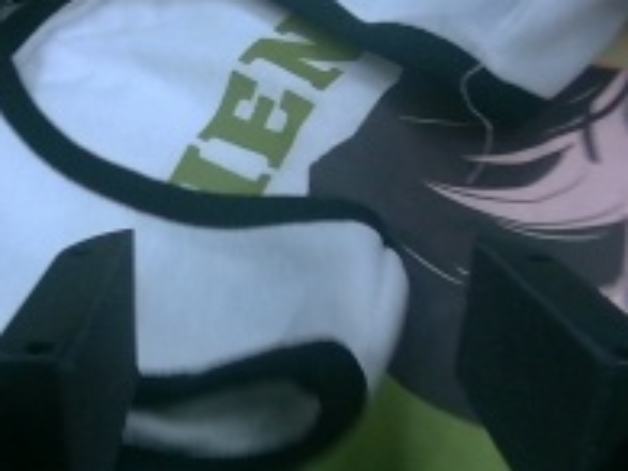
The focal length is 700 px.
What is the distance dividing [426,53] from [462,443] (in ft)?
0.287

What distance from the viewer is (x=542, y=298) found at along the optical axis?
0.084 metres

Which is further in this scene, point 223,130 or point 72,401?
point 223,130

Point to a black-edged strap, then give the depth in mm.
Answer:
(243, 401), 128 mm

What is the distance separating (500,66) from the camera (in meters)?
0.154

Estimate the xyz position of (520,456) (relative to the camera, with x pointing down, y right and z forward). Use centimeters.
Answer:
(2.7, 2.5, 8.8)

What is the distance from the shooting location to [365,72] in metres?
0.172

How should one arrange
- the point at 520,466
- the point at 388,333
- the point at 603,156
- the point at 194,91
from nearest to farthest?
the point at 520,466 < the point at 388,333 < the point at 603,156 < the point at 194,91

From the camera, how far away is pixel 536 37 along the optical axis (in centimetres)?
15.5

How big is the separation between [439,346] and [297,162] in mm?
53

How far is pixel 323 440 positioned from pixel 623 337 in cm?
6.5

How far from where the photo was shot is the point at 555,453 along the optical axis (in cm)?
8.0

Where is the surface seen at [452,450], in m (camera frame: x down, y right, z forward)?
(0.037, 0.024, 0.126)

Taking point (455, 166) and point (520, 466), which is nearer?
point (520, 466)

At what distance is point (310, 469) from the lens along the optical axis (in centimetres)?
12.6

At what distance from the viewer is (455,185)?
15.3 cm

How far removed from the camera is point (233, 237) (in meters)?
0.152

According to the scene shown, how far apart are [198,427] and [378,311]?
1.55 inches
